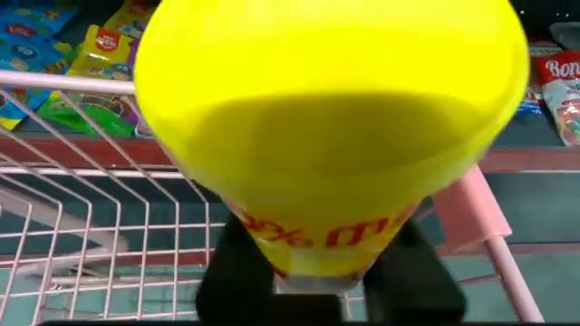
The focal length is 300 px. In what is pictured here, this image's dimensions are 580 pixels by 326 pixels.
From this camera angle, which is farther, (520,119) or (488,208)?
(520,119)

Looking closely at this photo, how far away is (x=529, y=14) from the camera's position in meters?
0.569

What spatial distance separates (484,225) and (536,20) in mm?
680

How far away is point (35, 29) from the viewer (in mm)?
405

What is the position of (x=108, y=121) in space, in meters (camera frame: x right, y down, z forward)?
(-0.225, -0.059, 0.360)

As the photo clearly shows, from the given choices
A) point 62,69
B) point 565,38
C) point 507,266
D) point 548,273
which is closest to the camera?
point 507,266

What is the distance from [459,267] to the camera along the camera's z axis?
87.6 centimetres

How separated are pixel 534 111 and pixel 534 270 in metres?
0.727

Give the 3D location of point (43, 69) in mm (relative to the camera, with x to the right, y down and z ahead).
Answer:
(-320, -131, 377)

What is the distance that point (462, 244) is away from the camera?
0.467ft

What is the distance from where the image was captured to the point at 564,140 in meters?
0.446

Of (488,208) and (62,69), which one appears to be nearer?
(488,208)

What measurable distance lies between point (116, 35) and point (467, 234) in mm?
489

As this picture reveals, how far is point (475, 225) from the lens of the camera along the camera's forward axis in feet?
0.443

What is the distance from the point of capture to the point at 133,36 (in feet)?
1.407

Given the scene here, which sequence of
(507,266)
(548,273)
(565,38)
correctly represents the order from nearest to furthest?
(507,266), (565,38), (548,273)

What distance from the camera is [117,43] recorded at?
1.351 ft

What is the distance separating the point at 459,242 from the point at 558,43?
2.020 ft

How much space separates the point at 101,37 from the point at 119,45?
2.6cm

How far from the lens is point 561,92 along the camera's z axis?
1.506ft

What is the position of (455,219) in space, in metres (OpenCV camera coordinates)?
(0.082, 0.025, 0.145)

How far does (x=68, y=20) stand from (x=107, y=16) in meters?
0.056

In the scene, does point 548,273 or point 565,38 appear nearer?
point 565,38
